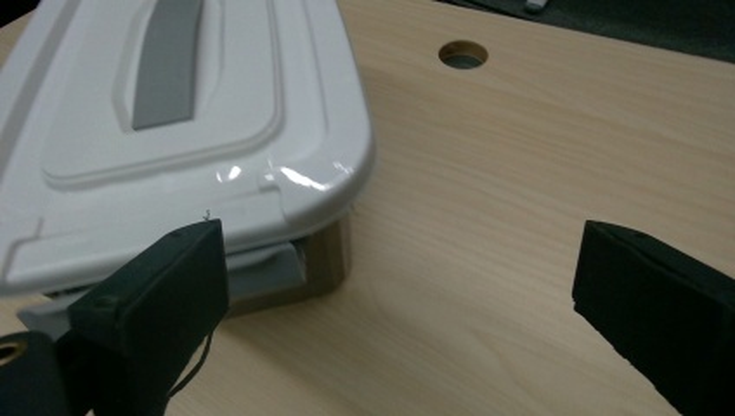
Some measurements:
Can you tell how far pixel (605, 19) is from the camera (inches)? approximately 57.4 inches
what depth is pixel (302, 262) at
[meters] approximately 0.160 meters
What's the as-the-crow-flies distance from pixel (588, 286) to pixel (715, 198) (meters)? approximately 0.271 meters
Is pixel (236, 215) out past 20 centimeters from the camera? no
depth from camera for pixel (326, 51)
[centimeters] approximately 18.8 centimeters
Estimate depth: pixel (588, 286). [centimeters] approximately 8.7 centimeters
